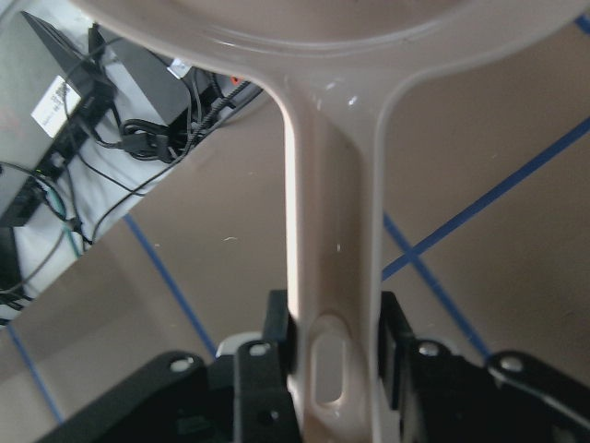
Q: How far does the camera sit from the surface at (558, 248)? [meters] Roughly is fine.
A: 0.36 meters
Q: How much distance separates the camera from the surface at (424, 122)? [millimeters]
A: 402 millimeters
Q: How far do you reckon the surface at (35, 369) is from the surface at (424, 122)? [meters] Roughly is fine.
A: 0.56 meters
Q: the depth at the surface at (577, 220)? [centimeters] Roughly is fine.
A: 36 centimeters
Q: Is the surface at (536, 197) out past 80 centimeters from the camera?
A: no
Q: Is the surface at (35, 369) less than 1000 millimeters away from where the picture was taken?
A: yes
